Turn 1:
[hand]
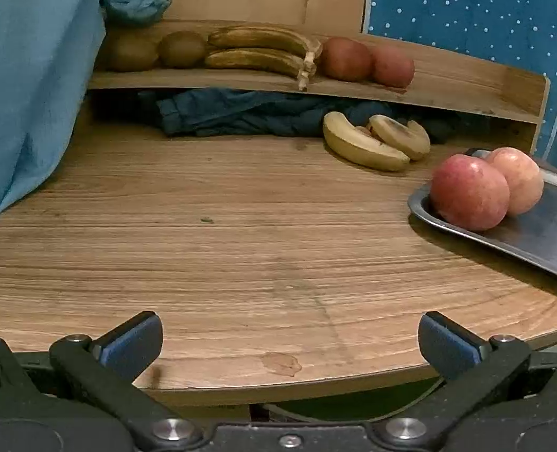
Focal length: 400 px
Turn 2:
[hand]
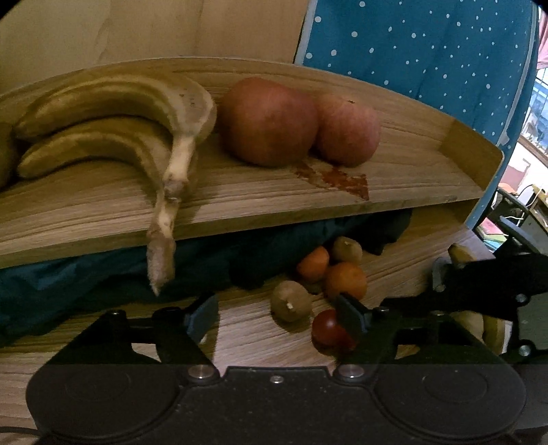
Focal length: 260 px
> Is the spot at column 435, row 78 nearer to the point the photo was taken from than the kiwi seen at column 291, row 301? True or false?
false
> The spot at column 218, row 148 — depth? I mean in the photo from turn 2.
Approximately 176 mm.
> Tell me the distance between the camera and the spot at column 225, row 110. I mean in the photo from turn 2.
Close to 149 mm.
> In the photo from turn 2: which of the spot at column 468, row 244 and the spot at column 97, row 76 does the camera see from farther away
It would be the spot at column 468, row 244.
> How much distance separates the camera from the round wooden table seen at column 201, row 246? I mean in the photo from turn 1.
The depth is 240 mm.
